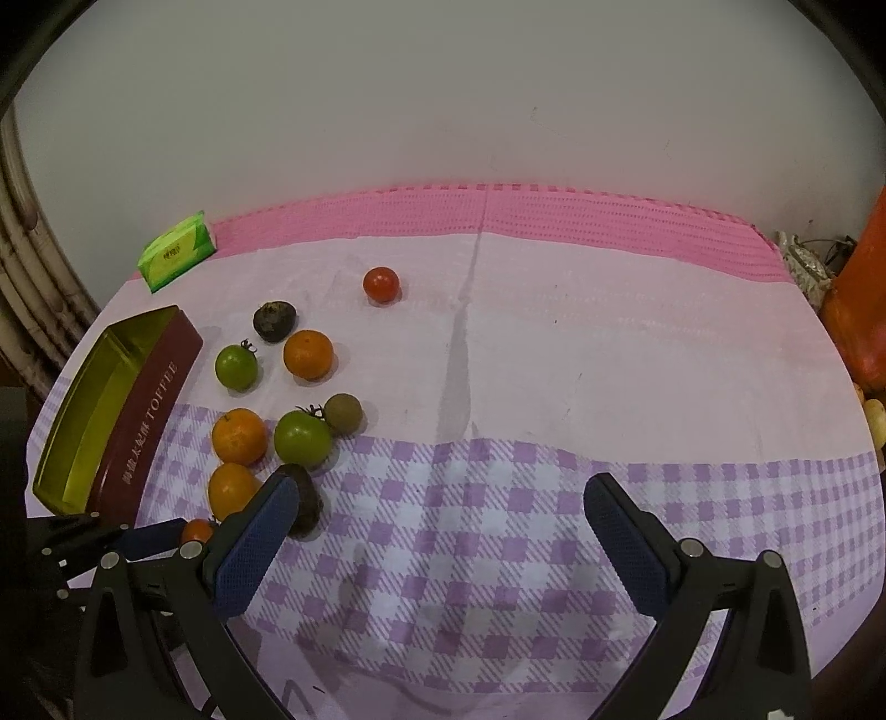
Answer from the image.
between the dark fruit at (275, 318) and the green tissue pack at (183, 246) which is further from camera The green tissue pack.
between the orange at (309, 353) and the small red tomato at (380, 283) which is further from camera The small red tomato.
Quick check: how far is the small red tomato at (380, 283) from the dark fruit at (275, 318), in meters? 0.095m.
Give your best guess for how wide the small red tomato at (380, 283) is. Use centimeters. 3.1cm.
